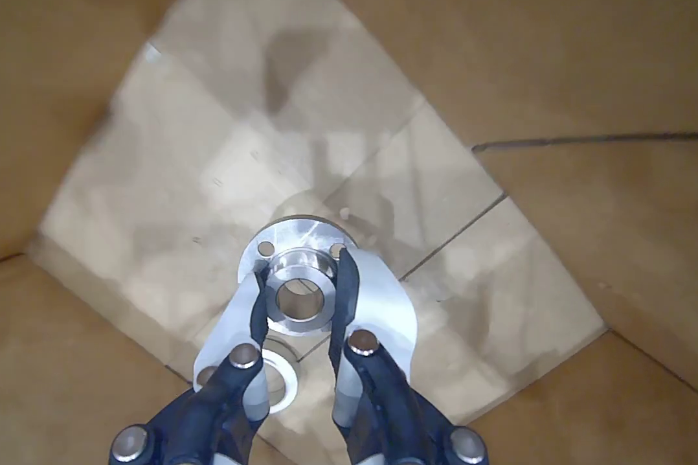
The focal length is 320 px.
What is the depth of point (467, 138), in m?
0.145
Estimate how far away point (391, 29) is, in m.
0.120
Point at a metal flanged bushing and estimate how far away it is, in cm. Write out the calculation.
Position in the image: (297, 251)
Edge pixels: (273, 330), (310, 216)
Size in the image = √((310 - 273)² + (330 - 216)²) = 120 px
True size ≈ 5.1 cm
Distance from the camera = focal length · true size / size in the image = 320 · 5.1 / 120 = 13.6 cm
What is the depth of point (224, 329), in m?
0.097
